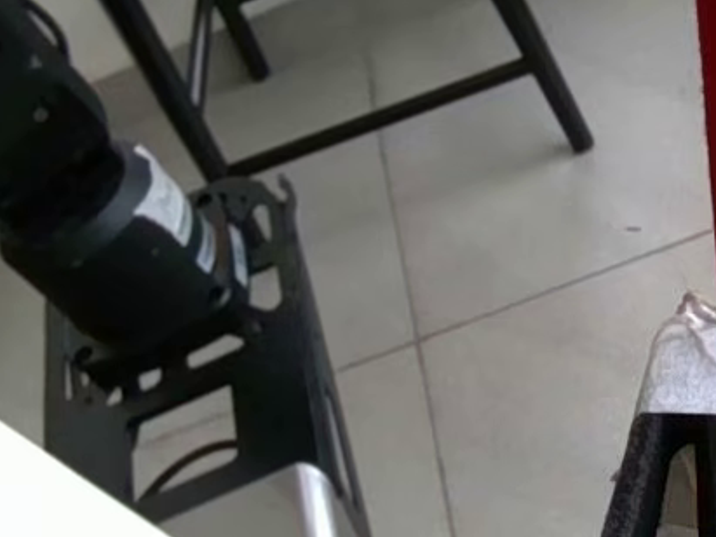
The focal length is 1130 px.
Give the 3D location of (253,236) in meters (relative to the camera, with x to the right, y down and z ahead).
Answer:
(-0.055, -0.018, 0.694)

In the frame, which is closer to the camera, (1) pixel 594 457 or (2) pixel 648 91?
(1) pixel 594 457

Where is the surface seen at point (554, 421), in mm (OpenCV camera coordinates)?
(189, 146, 1088)

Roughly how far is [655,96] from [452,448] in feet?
1.65

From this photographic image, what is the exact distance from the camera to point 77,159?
586mm

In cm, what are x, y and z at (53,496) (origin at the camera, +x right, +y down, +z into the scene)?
(-7.9, 6.2, 33.1)

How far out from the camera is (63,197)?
0.59 m

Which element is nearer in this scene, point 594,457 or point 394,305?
point 594,457

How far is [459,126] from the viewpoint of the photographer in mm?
1452

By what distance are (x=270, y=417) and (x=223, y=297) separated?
84 mm

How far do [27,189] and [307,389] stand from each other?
153 millimetres

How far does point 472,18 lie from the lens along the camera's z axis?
1.59m

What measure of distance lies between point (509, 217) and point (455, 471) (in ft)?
1.09

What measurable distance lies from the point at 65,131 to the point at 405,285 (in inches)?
29.85

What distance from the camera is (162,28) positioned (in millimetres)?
1545

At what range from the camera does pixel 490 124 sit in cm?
142.6

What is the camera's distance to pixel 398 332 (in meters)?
1.27

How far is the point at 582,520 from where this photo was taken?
3.302 feet

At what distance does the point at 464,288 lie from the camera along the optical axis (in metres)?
1.26

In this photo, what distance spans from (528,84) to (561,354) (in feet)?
1.45
